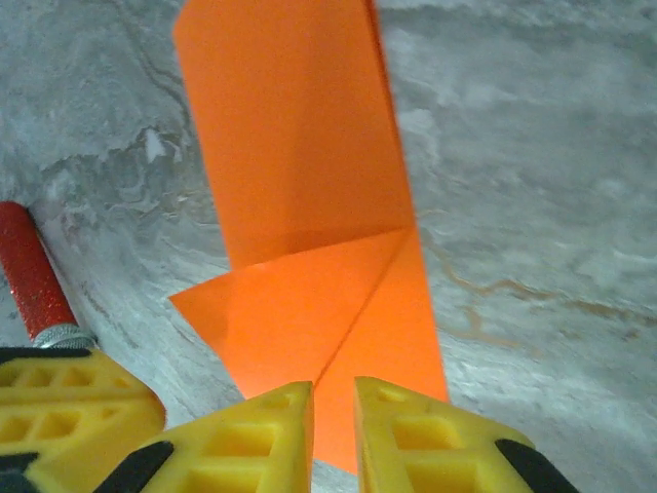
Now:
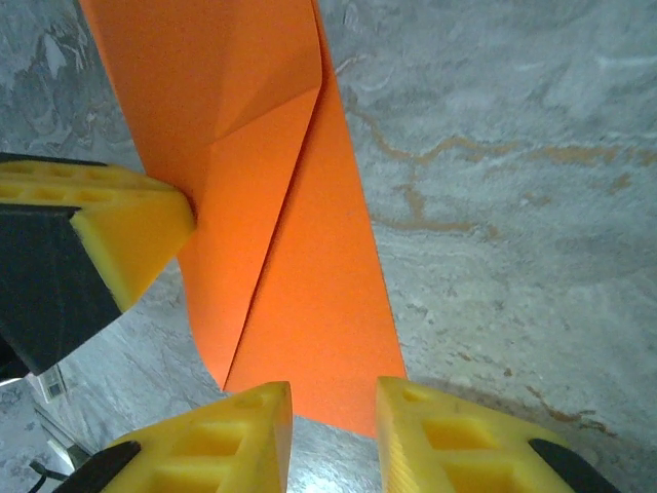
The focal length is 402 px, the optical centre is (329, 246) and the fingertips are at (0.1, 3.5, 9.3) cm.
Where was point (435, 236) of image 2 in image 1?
[488, 347]
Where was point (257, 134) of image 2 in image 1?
[343, 247]
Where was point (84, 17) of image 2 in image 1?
[193, 128]
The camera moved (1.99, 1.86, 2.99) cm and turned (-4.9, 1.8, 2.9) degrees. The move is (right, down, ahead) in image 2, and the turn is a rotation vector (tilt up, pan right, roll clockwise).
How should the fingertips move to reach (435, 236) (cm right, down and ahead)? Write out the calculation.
In image 1: (488, 347)
Lens distortion: small
Without the rotation = (488, 347) rotated by (4.9, -1.8, -2.9) degrees = (475, 303)
Disparity in y = 303 - 236 = 67 px
Pixels from centre = 303 - 246 = 57 px
Depth = (focal length * move down - pixels from centre * move ahead) / disparity = (402 * 1.86 - 57 * 2.99) / 67 = (747.72 - 170.43) / 67 = 577.29 / 67 = 8.6 cm
Right of the camera = (x - centre x) * depth / focal length = (435 - 329) * 8.6 / 402 = 2.3 cm
Down from the camera = (y - centre y) * depth / focal length = (236 - 246) * 8.6 / 402 = -0.2 cm
From the fingertips = (right, down, depth) - fingertips = (2.3, -0.2, 8.6) - (0.1, 3.5, 9.3) = (2.2, -3.7, -0.7) cm
Between the fingers? no
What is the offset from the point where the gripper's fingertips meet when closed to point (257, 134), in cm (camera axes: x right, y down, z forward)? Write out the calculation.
In image 1: (343, 247)
Lens distortion: small
Without the rotation = (343, 247) rotated by (4.9, -1.8, -2.9) degrees = (330, 212)
Disparity in y = 212 - 134 = 78 px
Pixels from centre = 212 - 246 = -34 px
Depth = (focal length * move down - pixels from centre * move ahead) / disparity = (402 * 1.86 - (-34) * 2.99) / 78 = (747.72 - (-101.66)) / 78 = 849.38 / 78 = 10.9 cm
Right of the camera = (x - centre x) * depth / focal length = (257 - 329) * 10.9 / 402 = -2.0 cm
Down from the camera = (y - centre y) * depth / focal length = (134 - 246) * 10.9 / 402 = -3.0 cm
From the fingertips = (right, down, depth) - fingertips = (-2.0, -3.0, 10.9) - (0.1, 3.5, 9.3) = (-2.1, -6.5, 1.6) cm
Between the fingers? no
